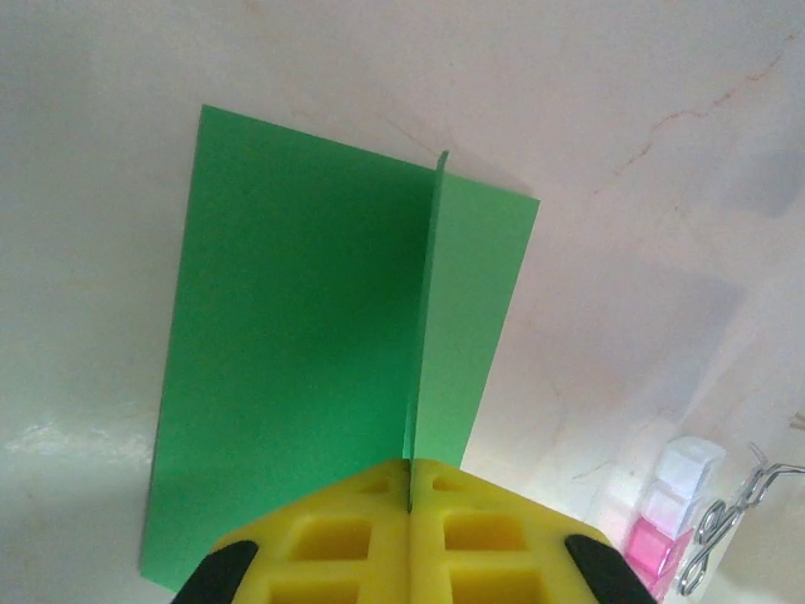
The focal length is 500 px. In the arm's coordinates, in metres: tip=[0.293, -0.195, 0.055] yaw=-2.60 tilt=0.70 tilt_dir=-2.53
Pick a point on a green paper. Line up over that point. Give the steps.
Green paper: at (306, 339)
Where the gripper would land: (313, 401)
Error right in the picture ≈ 0.001 m
Error up in the picture ≈ 0.017 m
Picture right, in the arm's axes = (cos(yaw), sin(yaw)) = (cos(-2.60), sin(-2.60)) = (-0.857, -0.516)
Picture up, in the arm's axes = (-sin(yaw), cos(yaw)) = (0.516, -0.857)
Move = error right × picture right + error up × picture up = 0.001 × (-0.857, -0.516) + 0.017 × (0.516, -0.857) = (0.008, -0.015) m
Target = tip + move = (0.293, -0.195) + (0.008, -0.015) = (0.301, -0.210) m
Distance to move = √(0.008² + (-0.015)²) = 0.017 m
Lined up before the move (within 0.02 m)? 0.017 < 0.02, so yes
